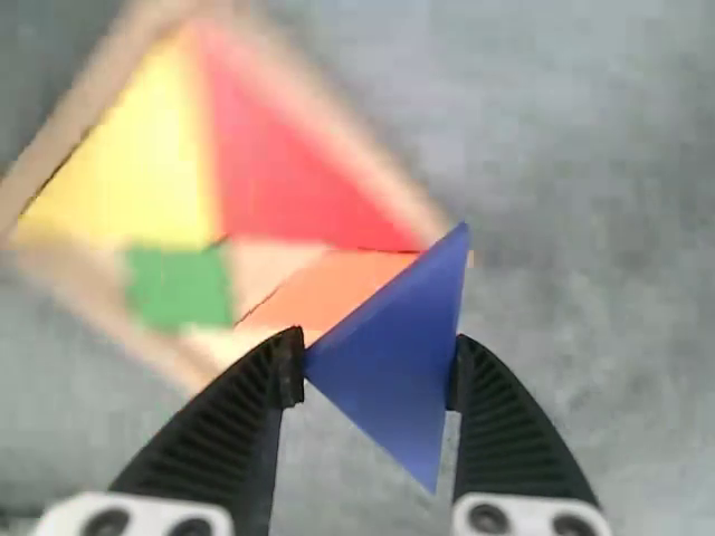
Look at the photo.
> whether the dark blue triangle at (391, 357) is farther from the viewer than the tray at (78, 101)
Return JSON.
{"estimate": false}
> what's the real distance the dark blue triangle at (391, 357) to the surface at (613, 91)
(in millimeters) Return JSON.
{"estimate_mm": 108}
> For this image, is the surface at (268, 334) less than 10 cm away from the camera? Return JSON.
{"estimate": false}
